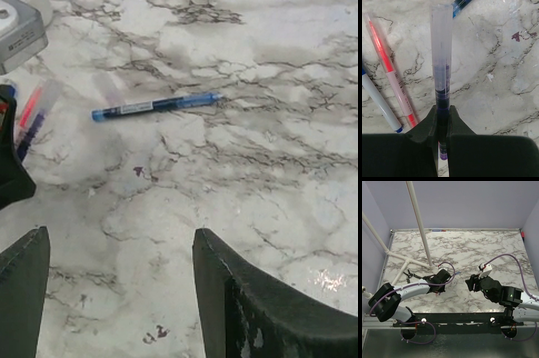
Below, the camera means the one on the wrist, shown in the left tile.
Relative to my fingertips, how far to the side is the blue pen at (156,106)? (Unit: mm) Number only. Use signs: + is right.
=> 24
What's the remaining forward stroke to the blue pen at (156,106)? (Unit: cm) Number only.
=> 22.7
